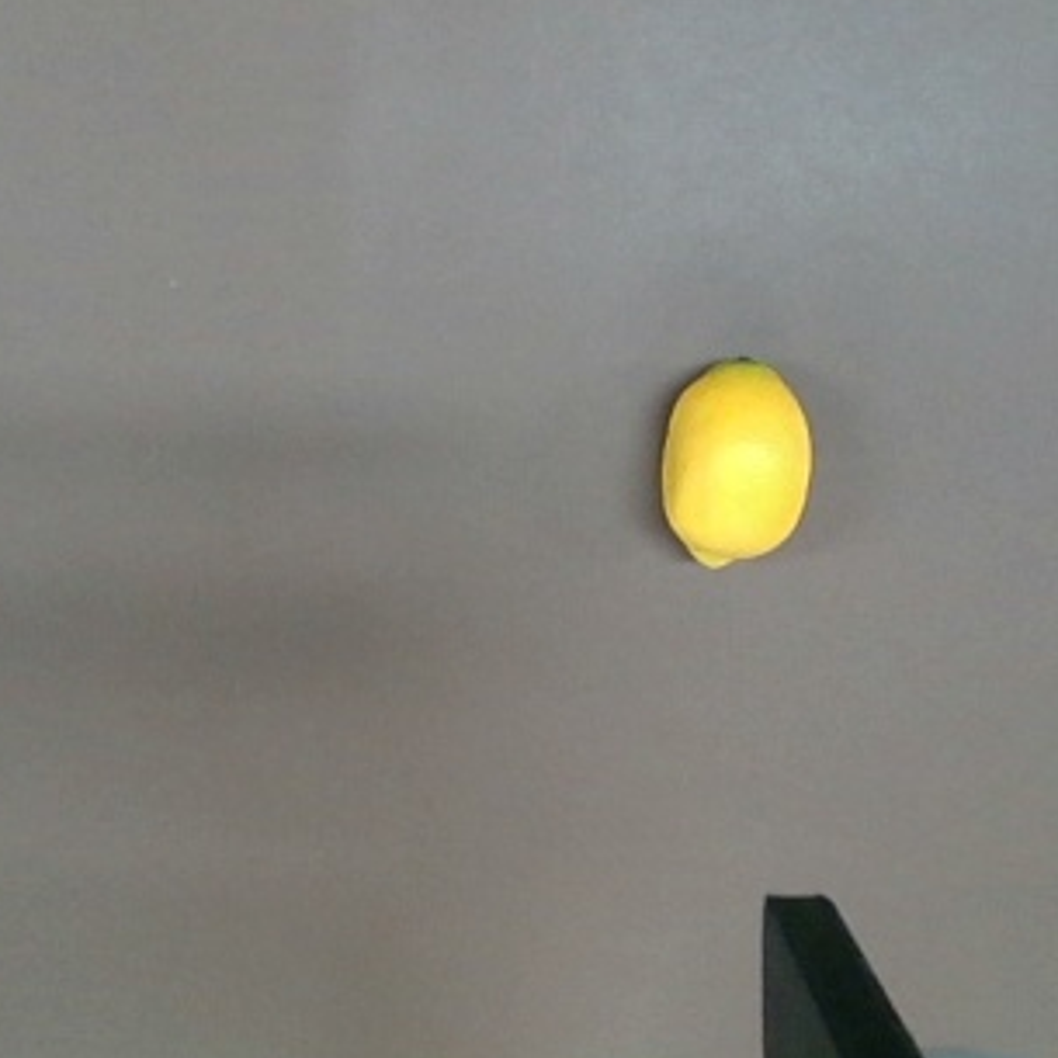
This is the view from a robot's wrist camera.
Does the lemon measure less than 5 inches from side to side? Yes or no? yes
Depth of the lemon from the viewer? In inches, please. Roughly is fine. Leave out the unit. 22
